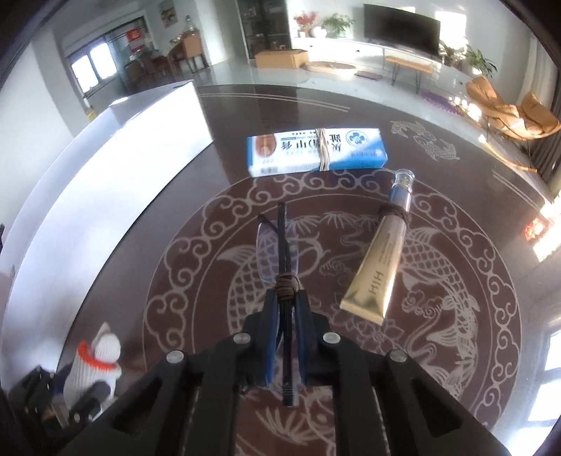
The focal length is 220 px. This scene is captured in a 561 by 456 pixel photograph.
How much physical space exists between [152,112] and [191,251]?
164 mm

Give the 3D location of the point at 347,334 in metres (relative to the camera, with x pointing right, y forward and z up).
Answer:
(0.044, 0.134, -0.064)

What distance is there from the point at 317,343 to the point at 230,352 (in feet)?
0.11

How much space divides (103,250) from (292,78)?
2.45 metres

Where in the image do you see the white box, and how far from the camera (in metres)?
(115, 168), 0.166 metres

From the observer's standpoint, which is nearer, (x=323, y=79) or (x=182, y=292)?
(x=182, y=292)

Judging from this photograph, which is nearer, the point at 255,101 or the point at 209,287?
the point at 209,287

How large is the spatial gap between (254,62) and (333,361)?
12.034 ft

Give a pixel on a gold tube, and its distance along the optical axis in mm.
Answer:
(380, 259), 146 mm

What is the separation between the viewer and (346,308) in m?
0.14

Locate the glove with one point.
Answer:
[99, 354]

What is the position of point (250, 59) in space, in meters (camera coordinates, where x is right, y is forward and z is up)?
(-0.537, 2.548, 2.943)

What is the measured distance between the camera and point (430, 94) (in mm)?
1470

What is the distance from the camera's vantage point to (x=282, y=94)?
34.7 cm

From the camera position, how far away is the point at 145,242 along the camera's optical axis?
7.73 inches

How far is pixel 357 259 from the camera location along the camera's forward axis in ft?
0.53

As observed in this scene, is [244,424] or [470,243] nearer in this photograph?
[244,424]

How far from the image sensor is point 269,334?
3.17 inches

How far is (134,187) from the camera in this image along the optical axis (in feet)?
0.65

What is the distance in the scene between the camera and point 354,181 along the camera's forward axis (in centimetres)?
20.5
